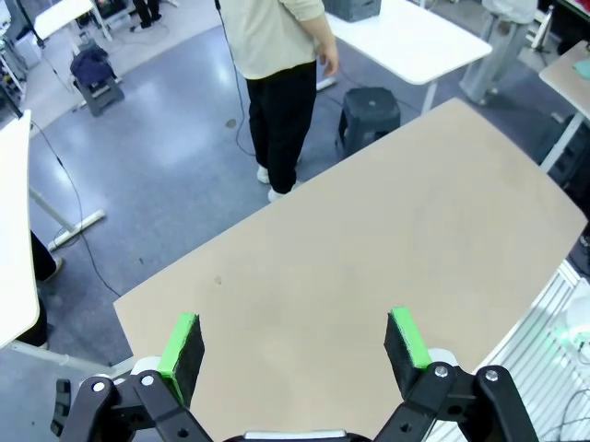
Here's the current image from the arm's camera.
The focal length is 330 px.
Q1. I want the one farther from the camera, the point at 133,151 or the wide light beige tabletop located at 369,250.
A1. The point at 133,151

Q2. Which sits in front relative to the camera, the point at 515,381 or the point at 525,17?
A2. The point at 515,381

Q3. At what distance from the camera does the point at 354,425 appear?
A3. 56 cm

Q4. I need the actual distance from the point at 515,381 to the wide light beige tabletop located at 369,250, not the on-screen one.
A4. 54 cm

Q5. Measure how far the point at 138,197 and the point at 327,321 are from each other.
A5. 176 cm

